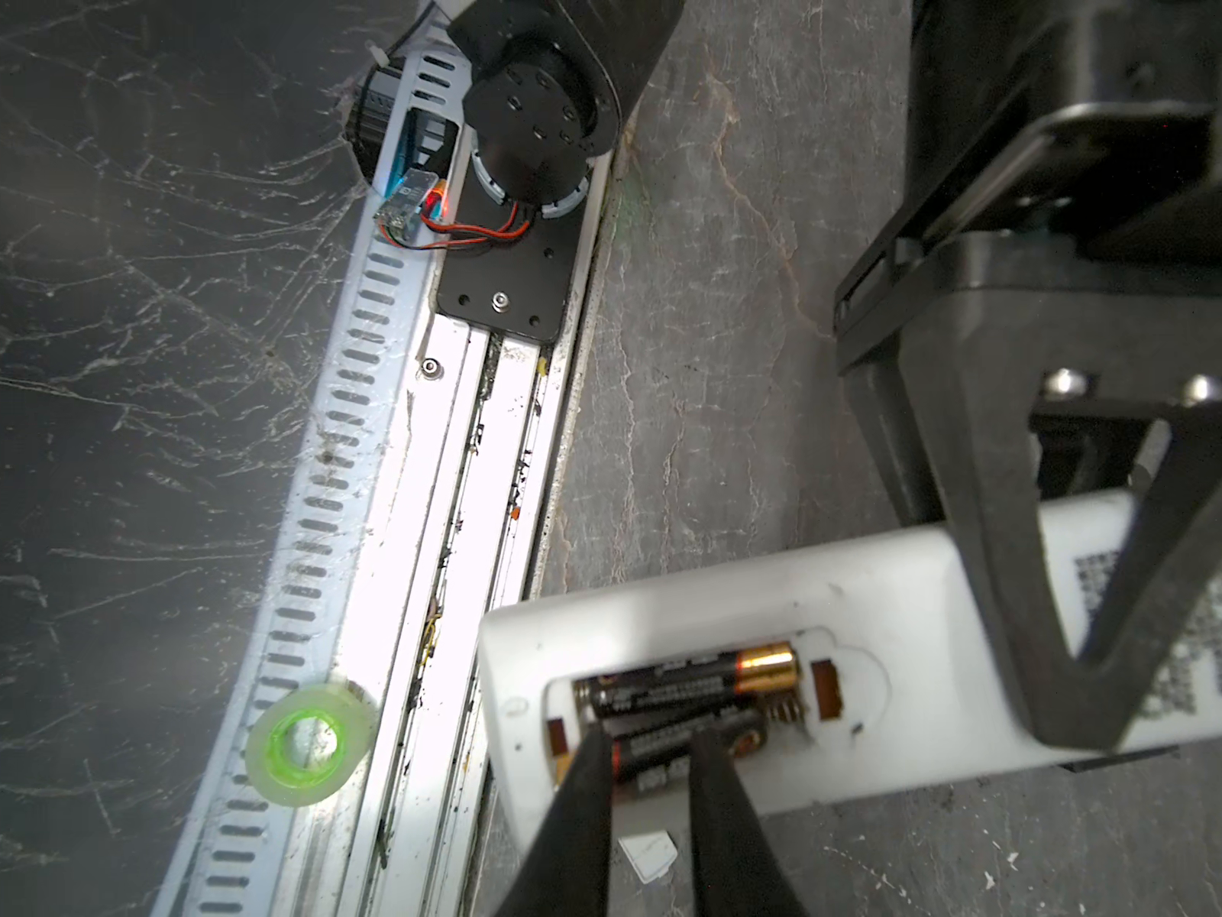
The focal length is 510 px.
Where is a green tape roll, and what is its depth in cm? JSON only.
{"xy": [290, 781], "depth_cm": 24.8}
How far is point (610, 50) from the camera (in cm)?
19.0
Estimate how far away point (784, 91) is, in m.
0.374
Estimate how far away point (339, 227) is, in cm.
28.5
